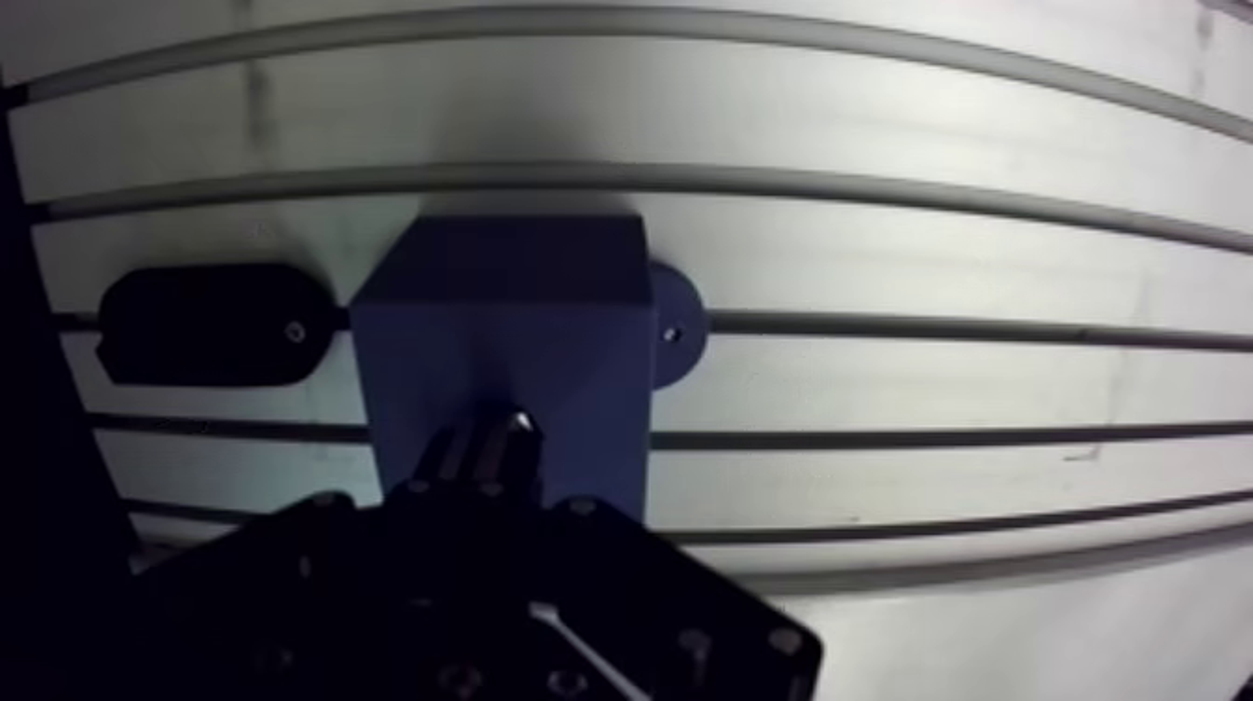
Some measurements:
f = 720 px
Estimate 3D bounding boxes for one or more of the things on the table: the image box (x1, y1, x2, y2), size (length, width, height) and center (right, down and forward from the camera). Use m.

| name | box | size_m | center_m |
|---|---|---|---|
| black plastic part | [97, 265, 337, 386] | [0.107, 0.042, 0.016] | [-0.155, -0.011, 0.232] |

